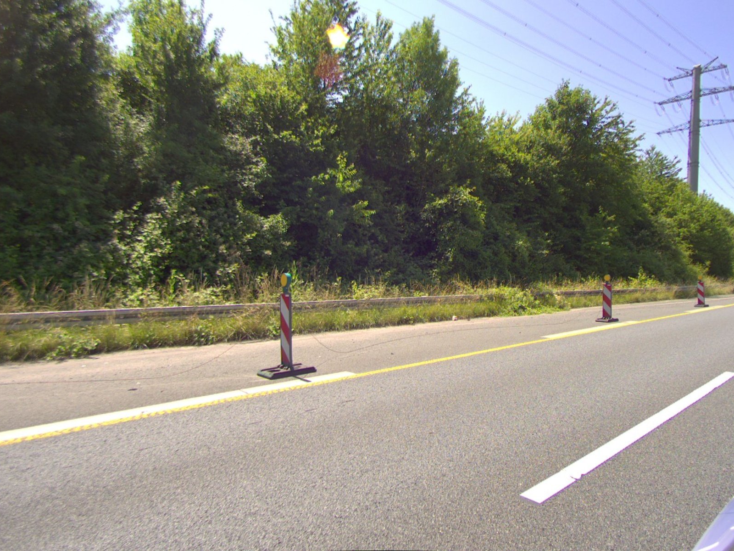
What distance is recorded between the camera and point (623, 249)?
31.8 metres

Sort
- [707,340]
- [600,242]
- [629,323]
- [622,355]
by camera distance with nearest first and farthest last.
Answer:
[622,355], [707,340], [629,323], [600,242]

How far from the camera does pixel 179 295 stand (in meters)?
11.9

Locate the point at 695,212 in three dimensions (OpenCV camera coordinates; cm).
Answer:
(3056, -562, 4119)

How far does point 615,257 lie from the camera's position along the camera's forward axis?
3326cm

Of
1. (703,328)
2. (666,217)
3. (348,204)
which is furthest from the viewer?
(666,217)

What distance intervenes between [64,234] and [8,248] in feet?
4.19

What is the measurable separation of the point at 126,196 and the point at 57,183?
252cm

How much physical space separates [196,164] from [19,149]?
4821 mm

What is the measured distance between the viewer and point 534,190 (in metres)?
28.7

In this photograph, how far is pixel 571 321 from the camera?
553 inches

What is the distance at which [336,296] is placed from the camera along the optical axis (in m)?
13.7

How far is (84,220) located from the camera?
12.3m

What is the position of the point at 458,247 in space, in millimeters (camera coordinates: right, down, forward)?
(4076, -1188, 20040)

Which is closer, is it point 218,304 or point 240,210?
point 218,304

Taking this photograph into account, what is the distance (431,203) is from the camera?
20744mm

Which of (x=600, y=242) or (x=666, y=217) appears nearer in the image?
(x=600, y=242)

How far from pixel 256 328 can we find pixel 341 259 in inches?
278

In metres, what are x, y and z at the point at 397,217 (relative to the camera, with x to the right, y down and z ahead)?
(1.46, -2.60, 21.11)

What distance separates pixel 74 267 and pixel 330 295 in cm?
633

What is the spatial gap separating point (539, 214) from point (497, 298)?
15.5 metres

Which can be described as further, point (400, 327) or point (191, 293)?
point (400, 327)

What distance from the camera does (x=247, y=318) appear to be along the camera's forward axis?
11.0 metres
